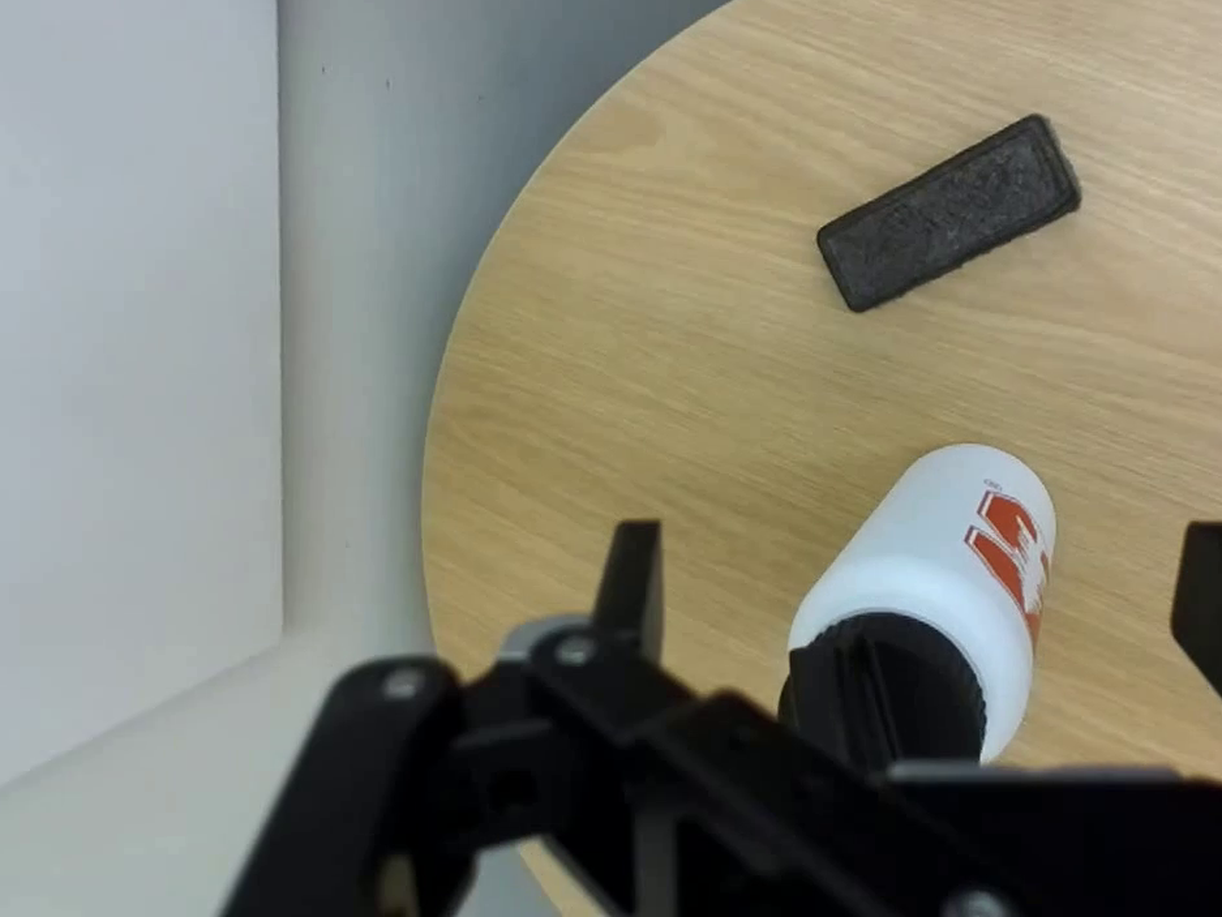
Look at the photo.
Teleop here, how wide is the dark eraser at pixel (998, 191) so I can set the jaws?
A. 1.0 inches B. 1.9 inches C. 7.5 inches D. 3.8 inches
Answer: B.
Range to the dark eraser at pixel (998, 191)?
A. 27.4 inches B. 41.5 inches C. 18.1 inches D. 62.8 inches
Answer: C.
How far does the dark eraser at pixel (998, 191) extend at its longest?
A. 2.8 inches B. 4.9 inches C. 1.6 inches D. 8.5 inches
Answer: B.
